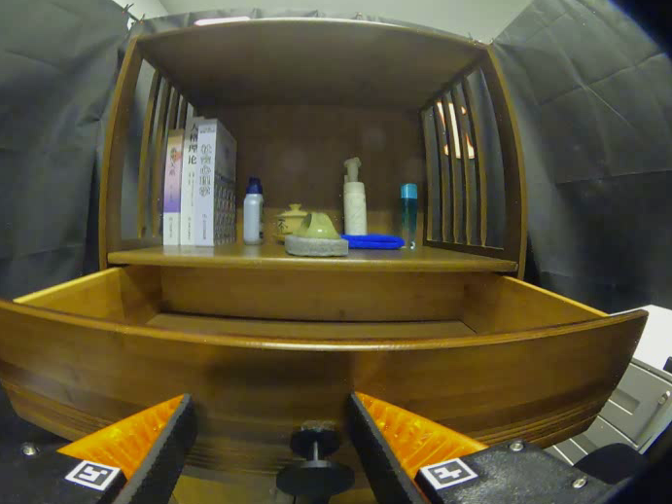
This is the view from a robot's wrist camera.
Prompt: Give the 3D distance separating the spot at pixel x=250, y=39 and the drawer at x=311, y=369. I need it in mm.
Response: 499 mm

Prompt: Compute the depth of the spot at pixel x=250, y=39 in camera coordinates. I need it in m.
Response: 0.366 m

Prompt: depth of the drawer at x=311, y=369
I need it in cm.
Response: 14.1 cm

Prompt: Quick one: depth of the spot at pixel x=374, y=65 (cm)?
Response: 47.0 cm

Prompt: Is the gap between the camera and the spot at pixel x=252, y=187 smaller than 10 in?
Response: no

